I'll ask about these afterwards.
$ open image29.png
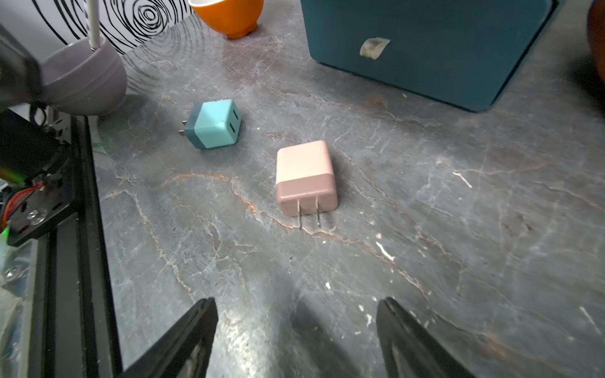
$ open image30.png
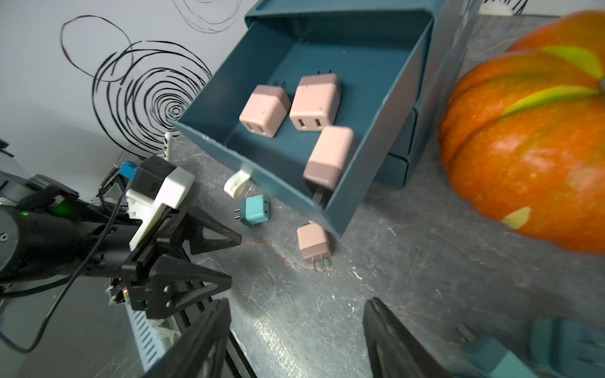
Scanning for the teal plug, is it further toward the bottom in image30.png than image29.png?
yes
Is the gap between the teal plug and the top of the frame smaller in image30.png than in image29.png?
no
